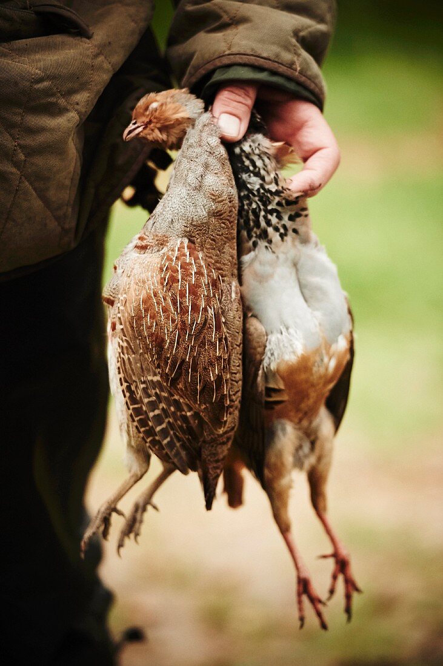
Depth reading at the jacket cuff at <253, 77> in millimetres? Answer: It's 896 millimetres away.
